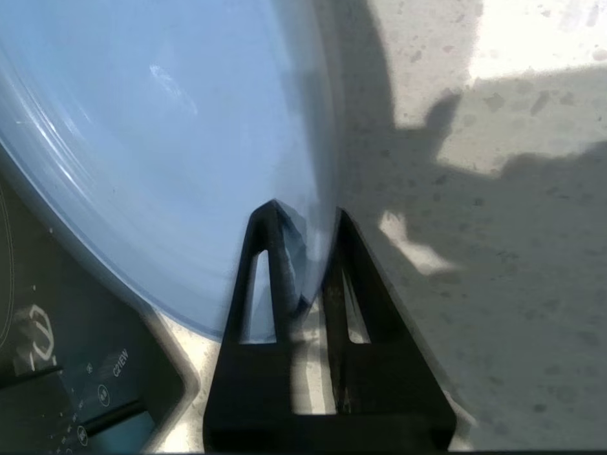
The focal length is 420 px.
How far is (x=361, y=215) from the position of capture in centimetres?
13.6

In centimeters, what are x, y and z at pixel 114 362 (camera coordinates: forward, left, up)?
(21.9, 10.4, -7.4)

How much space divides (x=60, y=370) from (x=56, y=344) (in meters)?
0.017

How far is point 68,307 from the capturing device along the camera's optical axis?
9.38 inches

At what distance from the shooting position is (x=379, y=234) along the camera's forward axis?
134mm

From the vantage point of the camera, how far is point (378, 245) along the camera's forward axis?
134mm

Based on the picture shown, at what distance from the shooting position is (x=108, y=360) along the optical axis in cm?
22.2

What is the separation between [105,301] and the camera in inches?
8.59

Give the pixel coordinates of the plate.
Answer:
(140, 143)

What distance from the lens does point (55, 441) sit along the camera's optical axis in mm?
263

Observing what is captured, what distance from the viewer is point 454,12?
0.112 meters

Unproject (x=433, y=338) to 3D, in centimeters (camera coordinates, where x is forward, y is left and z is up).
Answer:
(12.9, -3.9, -3.3)

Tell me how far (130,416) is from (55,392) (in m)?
0.076
